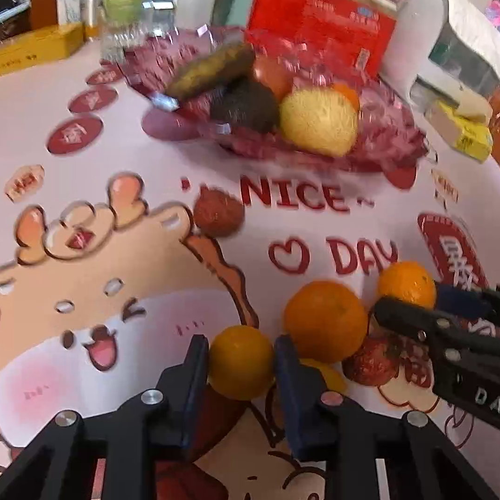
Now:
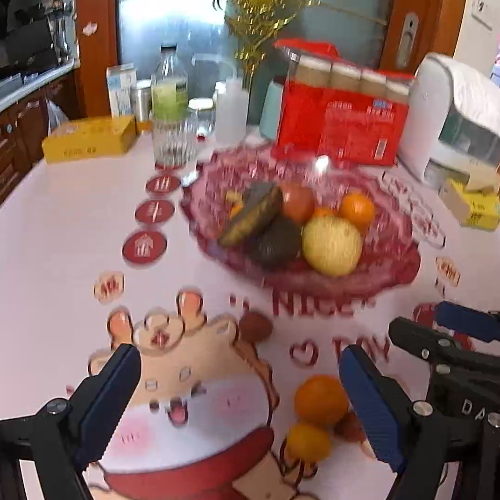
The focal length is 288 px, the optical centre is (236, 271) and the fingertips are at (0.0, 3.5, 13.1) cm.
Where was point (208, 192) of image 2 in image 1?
[160, 64]
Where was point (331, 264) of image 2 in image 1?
[322, 135]
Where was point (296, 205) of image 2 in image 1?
[271, 77]
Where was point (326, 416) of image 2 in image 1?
[331, 347]
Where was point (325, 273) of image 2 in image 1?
[313, 151]
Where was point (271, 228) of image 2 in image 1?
[239, 88]
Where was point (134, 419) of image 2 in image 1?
[39, 363]
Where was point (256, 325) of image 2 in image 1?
[219, 214]
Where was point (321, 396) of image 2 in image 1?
[326, 313]
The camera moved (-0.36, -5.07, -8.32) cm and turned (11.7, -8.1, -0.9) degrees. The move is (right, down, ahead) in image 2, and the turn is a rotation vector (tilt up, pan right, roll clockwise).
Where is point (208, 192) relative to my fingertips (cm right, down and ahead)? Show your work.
Same point in image 1: (160, 64)
Lens distortion: too large to triangulate
Depth by eye ≈ 33.5 cm
Right of the camera ≈ -3.4 cm
Down from the camera ≈ -9.6 cm
From the fingertips = (right, down, depth) - fingertips = (-3.4, -9.6, 33.5) - (0.0, 3.5, 13.1) = (-3.4, -13.1, 20.4) cm
Between the fingers? no
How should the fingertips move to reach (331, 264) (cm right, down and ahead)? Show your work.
Same point in image 1: (322, 135)
Lens distortion: too large to triangulate
Depth by eye ≈ 28.2 cm
Right of the camera ≈ 9.7 cm
Down from the camera ≈ -0.8 cm
From the fingertips = (right, down, depth) - fingertips = (9.7, -0.8, 28.2) - (0.0, 3.5, 13.1) = (9.7, -4.3, 15.1) cm
Between the fingers? no
